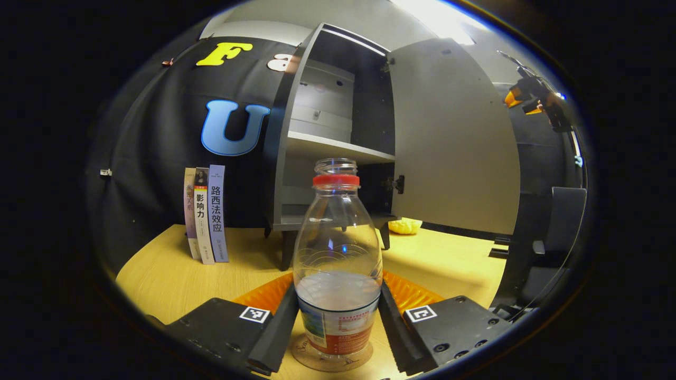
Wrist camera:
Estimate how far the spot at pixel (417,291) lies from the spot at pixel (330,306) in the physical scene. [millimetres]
65 mm

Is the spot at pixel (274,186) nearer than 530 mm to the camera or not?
Yes

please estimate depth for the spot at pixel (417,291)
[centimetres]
9.5 cm

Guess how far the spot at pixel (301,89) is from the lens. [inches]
24.1 in

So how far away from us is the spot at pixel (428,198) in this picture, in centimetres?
40.7 cm

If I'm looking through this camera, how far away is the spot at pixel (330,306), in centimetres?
8.6 cm

